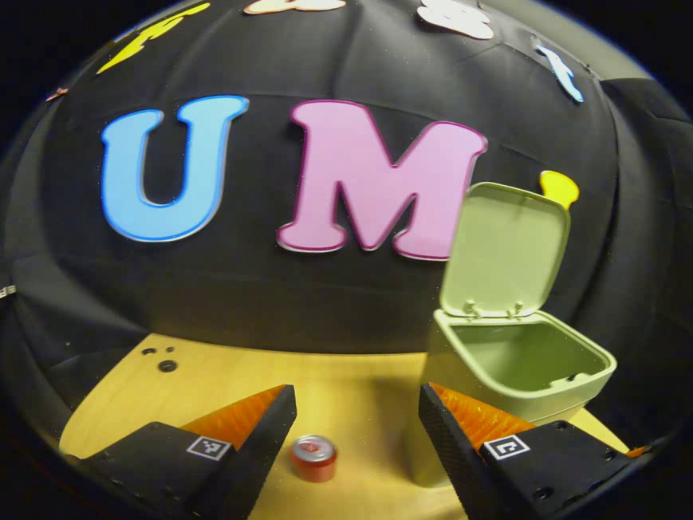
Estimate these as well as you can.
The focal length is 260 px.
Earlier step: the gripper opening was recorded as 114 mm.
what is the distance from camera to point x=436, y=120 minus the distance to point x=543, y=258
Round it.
approximately 0.10 m

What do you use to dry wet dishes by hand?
A dish towel

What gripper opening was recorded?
The recorded gripper opening was 114 mm.

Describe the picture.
A gripper with orange-lined fingers hovers over a wooden surface holding a small red can and an open pale green bin, with colorful letters on a black backdrop behind.

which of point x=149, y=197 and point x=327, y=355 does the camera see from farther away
point x=327, y=355

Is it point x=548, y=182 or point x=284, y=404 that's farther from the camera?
point x=548, y=182

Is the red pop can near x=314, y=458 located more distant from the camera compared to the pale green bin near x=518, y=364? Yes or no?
no

